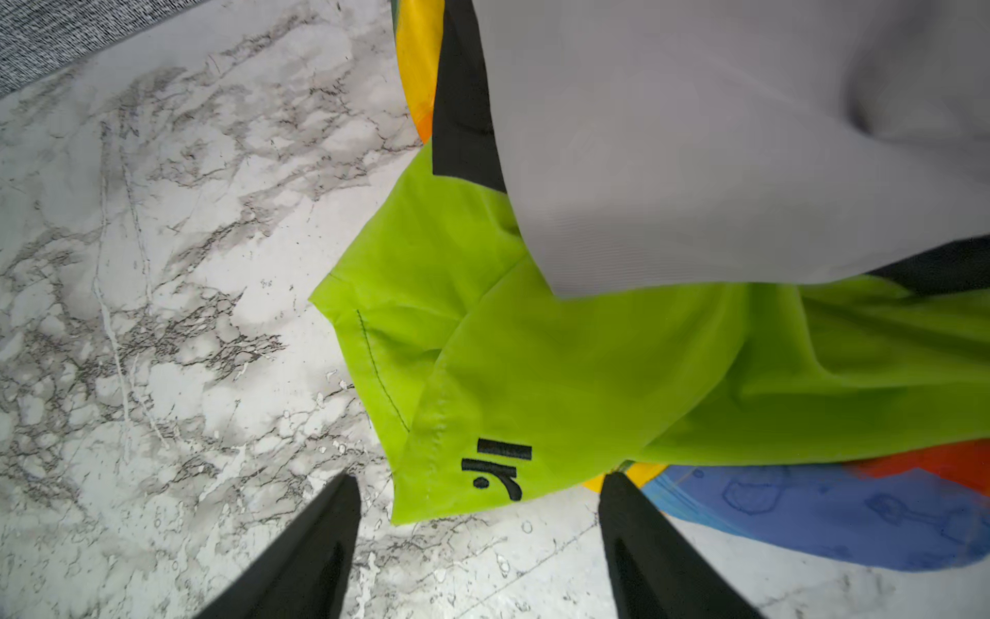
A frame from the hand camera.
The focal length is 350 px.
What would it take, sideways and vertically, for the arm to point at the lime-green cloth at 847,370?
Right: 5.1 inches, then up: 0.5 inches
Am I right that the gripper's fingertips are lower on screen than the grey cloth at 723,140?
Yes
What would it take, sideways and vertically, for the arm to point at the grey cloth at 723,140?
Right: 2.5 inches, then up: 3.2 inches
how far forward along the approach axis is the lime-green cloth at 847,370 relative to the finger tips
Approx. 1.3 inches
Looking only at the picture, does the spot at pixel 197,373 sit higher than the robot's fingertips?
Yes
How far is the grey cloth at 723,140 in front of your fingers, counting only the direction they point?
Approx. 1.4 inches
